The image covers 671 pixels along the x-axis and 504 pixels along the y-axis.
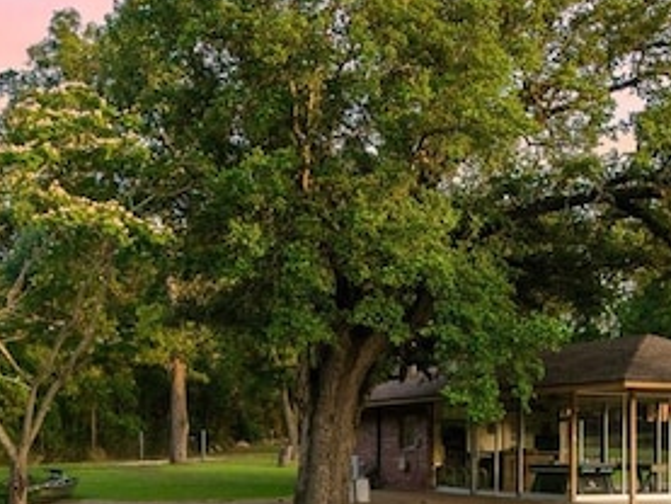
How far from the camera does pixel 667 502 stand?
83.5 ft

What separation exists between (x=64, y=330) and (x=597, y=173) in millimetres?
10985

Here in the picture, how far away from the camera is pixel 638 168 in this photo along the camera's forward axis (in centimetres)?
2169

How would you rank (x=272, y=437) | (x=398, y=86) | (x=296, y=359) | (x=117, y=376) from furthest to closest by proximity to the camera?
(x=272, y=437) > (x=117, y=376) > (x=296, y=359) > (x=398, y=86)

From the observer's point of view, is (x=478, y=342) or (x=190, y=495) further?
(x=190, y=495)

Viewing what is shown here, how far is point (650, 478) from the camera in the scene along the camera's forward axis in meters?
27.0

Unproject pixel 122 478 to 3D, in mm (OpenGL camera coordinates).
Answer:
(-5931, -6311, -33160)

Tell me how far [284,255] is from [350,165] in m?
2.14

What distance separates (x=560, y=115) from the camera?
22.4 meters

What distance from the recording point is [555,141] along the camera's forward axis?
22293mm

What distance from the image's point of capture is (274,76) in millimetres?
19951

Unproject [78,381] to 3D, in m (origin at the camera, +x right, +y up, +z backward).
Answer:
(-9.03, -4.57, -42.06)

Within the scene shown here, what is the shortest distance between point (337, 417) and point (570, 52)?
27.0 ft

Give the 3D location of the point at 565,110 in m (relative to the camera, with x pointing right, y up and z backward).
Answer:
(4.32, 2.66, -22.26)

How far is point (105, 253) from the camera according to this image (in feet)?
75.8

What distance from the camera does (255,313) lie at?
22093 mm

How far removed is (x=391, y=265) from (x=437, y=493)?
11.6 meters

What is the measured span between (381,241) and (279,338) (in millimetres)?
2403

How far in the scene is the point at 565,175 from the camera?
22.2m

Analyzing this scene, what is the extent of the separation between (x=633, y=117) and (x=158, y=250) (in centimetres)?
889

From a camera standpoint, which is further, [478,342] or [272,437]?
[272,437]

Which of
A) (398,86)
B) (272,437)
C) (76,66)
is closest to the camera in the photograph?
(398,86)
